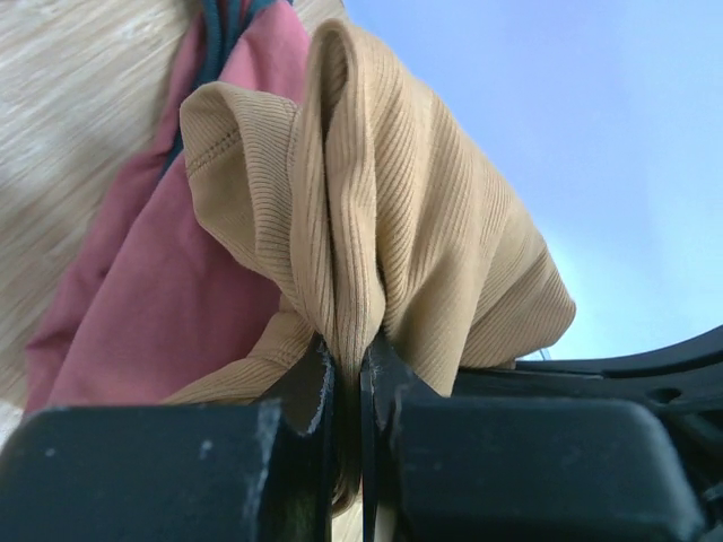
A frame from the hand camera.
Q1. camera to the point at (447, 516) distance pls
Use centimeters.
A1. 2.9 centimeters.

Q2. The point at (199, 296) — depth (centimeters)?
A2. 18.8 centimeters.

Q3. Is it the point at (547, 333) or the point at (322, 276) that's farther from the camera?
A3. The point at (547, 333).

Q4. What's the depth to the point at (493, 390) (centimeters)?
A4. 15.5 centimeters.

Q5. So which is further, the point at (24, 117) or the point at (376, 223)?
A5. The point at (24, 117).

Q6. If I drew a straight line from the point at (493, 390) to the point at (447, 516), how long would it be (centimeters)?
A6. 13.4 centimeters.

